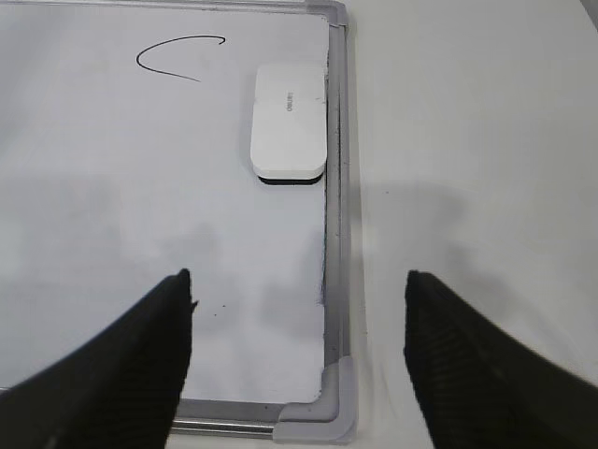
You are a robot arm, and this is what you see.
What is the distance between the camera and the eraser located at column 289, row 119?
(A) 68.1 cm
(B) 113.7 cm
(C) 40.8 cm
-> C
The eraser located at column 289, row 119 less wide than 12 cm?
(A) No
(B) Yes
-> B
